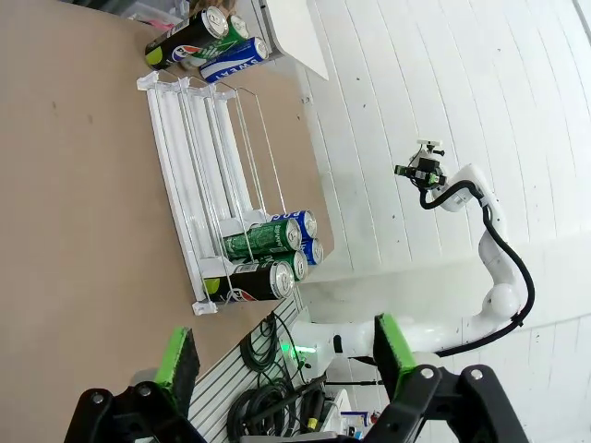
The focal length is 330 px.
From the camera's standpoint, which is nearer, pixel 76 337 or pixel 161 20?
pixel 76 337

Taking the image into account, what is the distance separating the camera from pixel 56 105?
1.039 ft

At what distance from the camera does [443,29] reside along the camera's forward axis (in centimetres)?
164.7

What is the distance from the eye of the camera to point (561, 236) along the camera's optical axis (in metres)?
1.60

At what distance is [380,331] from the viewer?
13.3 centimetres

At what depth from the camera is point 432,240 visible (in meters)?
1.91

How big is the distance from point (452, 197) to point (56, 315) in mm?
1020

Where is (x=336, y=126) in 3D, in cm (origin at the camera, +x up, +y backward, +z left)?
(61.5, -202.5, -26.5)

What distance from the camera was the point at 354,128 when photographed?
1.98 meters

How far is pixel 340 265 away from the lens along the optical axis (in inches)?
85.58

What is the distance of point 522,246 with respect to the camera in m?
1.73

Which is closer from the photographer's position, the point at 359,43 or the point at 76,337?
the point at 76,337

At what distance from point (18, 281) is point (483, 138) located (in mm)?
2094

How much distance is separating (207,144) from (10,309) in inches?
16.80

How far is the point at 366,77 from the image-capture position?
6.189ft

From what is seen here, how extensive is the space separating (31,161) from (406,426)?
1.328ft

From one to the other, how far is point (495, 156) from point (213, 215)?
179.0 centimetres

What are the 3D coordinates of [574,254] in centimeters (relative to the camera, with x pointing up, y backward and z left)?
(-18.2, -157.1, -176.6)

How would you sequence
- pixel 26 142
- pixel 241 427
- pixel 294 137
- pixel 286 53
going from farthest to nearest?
pixel 286 53
pixel 294 137
pixel 241 427
pixel 26 142

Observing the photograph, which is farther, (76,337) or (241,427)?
(241,427)

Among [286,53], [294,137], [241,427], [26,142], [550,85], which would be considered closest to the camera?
[26,142]

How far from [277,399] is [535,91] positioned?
209.8 cm

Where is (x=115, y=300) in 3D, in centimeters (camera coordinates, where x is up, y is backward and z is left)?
(-9.4, -37.1, 22.3)
